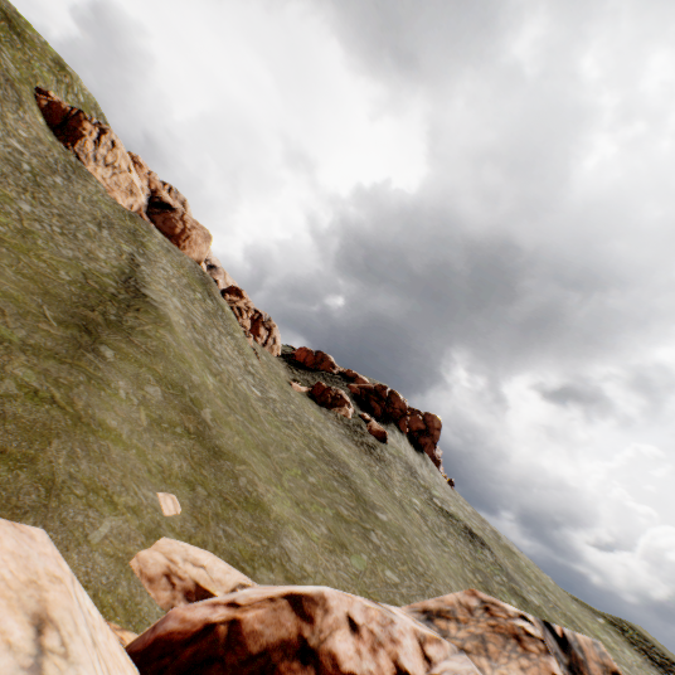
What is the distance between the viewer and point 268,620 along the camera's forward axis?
6.64m

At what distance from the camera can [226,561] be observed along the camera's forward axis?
13750 millimetres

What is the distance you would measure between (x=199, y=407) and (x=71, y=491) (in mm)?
10847

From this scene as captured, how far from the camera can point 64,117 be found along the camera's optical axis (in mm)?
48469

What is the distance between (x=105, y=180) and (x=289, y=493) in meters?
45.3

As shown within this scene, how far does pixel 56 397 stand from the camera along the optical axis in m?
13.8

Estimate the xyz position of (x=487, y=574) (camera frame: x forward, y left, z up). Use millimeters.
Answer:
(37365, -14350, -22598)

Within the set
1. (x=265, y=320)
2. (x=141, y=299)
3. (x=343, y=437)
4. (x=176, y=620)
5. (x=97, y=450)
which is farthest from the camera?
(x=265, y=320)

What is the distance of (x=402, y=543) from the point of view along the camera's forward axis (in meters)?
26.8

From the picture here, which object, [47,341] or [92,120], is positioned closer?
[47,341]

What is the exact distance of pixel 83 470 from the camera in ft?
39.4

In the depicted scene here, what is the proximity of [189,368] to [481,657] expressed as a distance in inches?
794

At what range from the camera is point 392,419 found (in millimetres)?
60356

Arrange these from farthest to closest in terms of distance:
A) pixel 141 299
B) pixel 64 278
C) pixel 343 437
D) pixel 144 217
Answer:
1. pixel 144 217
2. pixel 343 437
3. pixel 141 299
4. pixel 64 278

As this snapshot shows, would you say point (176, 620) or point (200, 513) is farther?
point (200, 513)

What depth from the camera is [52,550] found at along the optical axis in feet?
15.1

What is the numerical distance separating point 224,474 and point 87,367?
728 centimetres

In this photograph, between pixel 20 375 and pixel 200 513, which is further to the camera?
pixel 200 513

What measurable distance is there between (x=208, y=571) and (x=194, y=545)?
4.83 ft

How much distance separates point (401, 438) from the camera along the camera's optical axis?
58.7m

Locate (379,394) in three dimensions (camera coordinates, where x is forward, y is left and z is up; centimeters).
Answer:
(6227, -667, -899)

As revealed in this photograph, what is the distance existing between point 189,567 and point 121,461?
4.32 metres

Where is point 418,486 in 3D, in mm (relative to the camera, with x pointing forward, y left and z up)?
(46646, -9607, -17572)
